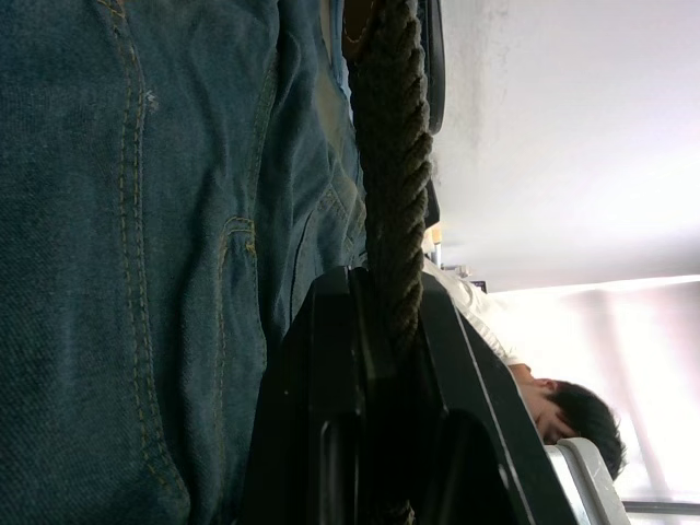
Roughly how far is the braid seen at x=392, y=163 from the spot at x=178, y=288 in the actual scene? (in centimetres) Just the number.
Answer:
12.2
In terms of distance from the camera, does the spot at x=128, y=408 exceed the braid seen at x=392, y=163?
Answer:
Yep.
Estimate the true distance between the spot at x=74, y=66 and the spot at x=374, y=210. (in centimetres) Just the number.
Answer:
11.8
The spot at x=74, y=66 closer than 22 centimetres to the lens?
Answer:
Yep.
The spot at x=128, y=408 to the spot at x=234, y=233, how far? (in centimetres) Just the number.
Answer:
9.5
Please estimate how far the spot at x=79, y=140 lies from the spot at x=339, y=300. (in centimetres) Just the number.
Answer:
10.7
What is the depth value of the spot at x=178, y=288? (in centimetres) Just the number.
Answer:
16.4
